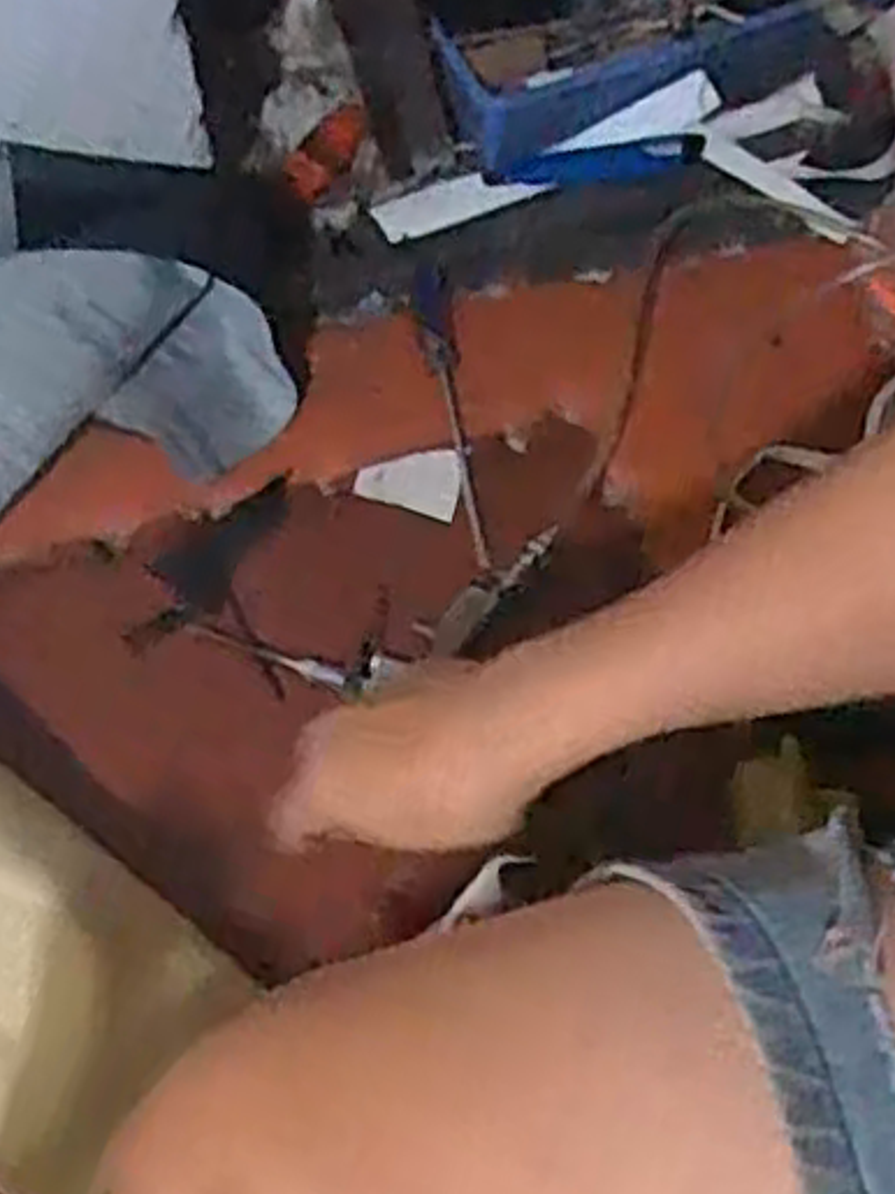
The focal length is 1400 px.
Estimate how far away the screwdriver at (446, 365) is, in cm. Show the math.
Edges: (431, 268), (479, 575)
Actual size parallel to the image plane ≈ 19.8 cm
Apparent size = √((479 - 431)² + (575 - 268)²) = 311 px
Distance from the camera = focal length · actual size / apparent size = 1400 · 19.8 / 311 = 89.1 cm
